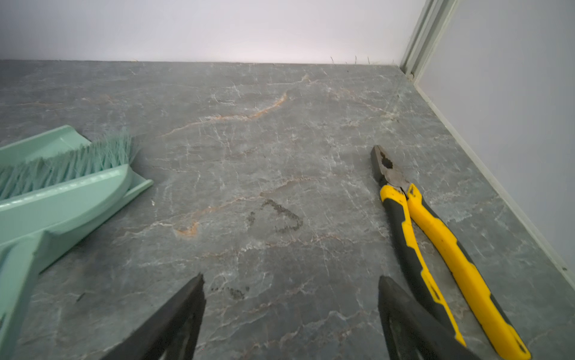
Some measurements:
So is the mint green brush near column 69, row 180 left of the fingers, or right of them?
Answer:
left
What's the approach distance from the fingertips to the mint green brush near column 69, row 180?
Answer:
0.097 m
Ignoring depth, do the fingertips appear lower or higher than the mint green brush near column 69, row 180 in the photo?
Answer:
lower
